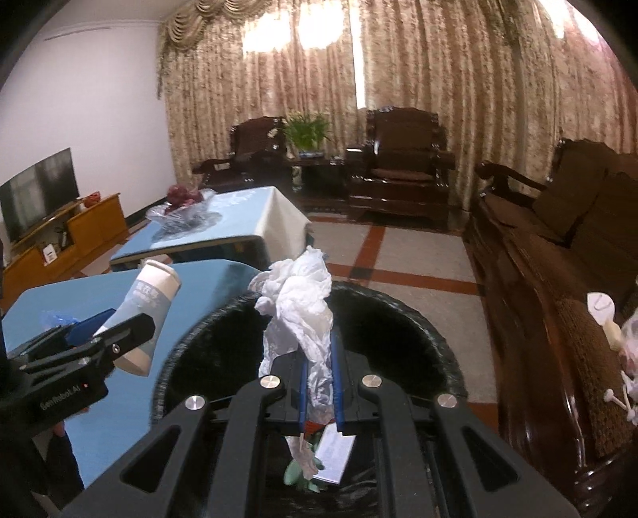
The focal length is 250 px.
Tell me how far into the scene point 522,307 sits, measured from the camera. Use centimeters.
Around 60.7 centimeters.
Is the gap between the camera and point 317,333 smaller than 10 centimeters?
No.
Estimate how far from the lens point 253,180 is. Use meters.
Around 2.131 meters.
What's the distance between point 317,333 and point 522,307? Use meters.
Around 0.842 meters.
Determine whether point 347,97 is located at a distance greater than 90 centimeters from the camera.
Yes.
